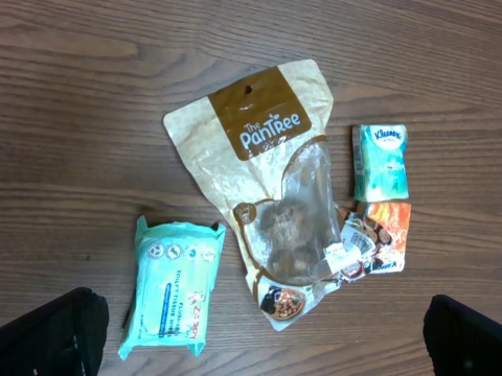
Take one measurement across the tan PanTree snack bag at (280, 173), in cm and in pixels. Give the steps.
Real span: about 19.2 cm
Opposite edges: (235, 83), (331, 275)
Span in the image = sqrt((331 - 235)^2 + (275 - 83)^2) = 215 px
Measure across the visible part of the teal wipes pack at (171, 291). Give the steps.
Real span: about 10.8 cm
Opposite edges: (164, 344), (182, 222)
Span in the image = sqrt((182 - 164)^2 + (344 - 222)^2) = 123 px
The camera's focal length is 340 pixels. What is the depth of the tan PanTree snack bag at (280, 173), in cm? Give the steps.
Depth = focal length * real span / span in the image = 340 * 19.2 / 215 = 30.4 cm
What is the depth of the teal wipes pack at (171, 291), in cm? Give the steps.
Depth = focal length * real span / span in the image = 340 * 10.8 / 123 = 29.9 cm
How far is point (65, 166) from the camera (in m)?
0.278
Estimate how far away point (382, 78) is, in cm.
34.8
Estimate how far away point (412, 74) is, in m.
0.357
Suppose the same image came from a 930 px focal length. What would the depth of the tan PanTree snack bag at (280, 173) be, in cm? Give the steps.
Depth = focal length * real span / span in the image = 930 * 19.2 / 215 = 83.1 cm
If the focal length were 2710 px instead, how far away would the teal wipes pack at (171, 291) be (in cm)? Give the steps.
Depth = focal length * real span / span in the image = 2710 * 10.8 / 123 = 238.0 cm
